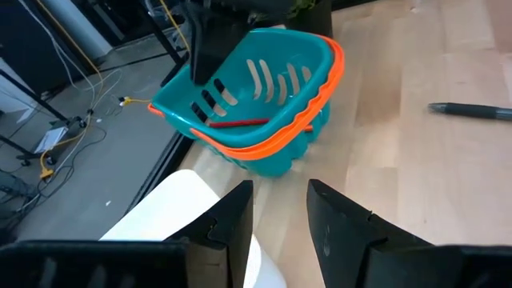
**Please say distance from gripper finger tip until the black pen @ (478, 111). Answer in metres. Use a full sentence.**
The black pen @ (478, 111) is located 0.247 m from the end effector's fingertips.

